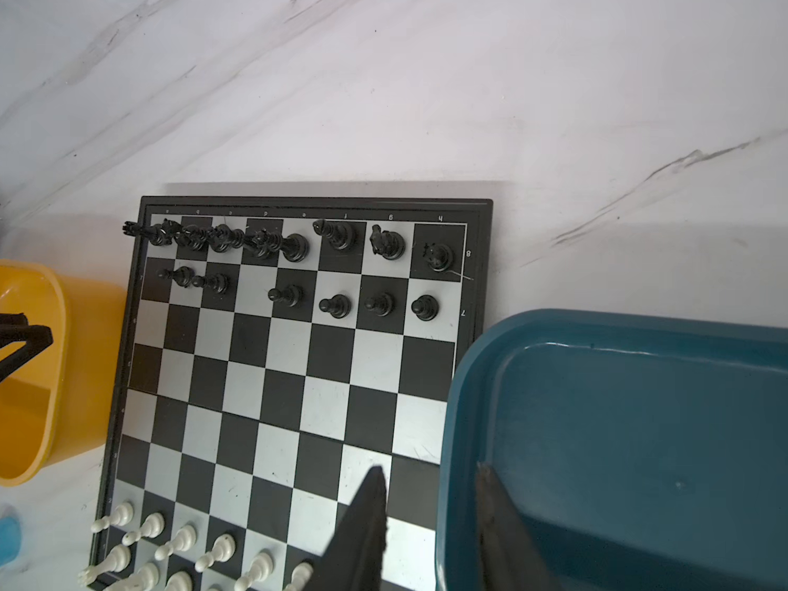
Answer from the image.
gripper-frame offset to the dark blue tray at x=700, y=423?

15.3 cm to the right, 6.4 cm down, 7.8 cm forward

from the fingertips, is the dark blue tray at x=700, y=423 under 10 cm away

No

